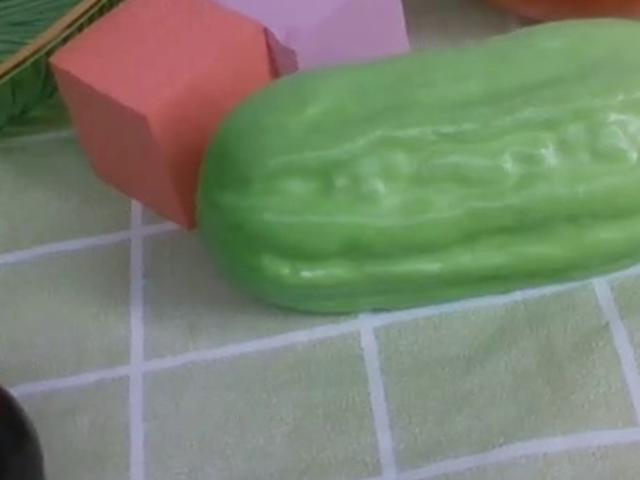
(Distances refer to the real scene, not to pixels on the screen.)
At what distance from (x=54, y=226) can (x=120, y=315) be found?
0.113 ft

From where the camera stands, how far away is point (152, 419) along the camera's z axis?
0.281 meters

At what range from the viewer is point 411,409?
271 mm

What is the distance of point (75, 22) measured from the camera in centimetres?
30.9

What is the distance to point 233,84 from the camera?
0.989ft

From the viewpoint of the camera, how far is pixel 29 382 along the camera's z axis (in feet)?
0.961

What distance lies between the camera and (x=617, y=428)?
0.259m

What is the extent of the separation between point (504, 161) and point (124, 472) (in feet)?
0.304

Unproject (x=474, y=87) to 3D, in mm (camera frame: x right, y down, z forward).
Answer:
(28, -28, 259)

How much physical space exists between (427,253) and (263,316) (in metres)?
0.045

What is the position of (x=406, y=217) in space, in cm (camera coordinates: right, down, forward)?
(1.6, -0.4, 25.7)

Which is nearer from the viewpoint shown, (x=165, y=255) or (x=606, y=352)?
(x=606, y=352)

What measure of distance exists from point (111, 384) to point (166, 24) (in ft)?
0.257

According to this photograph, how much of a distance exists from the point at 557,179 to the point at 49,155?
13.5 cm

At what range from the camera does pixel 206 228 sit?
276 millimetres

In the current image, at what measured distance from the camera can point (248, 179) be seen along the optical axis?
0.860 ft

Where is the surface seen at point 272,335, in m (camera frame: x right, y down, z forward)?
(-0.010, 0.019, 0.289)

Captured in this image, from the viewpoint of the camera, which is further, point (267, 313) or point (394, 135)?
point (267, 313)

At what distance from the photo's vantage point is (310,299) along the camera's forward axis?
27.7 centimetres

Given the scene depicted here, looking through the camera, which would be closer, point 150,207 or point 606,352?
point 606,352

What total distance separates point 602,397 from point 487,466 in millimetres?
25
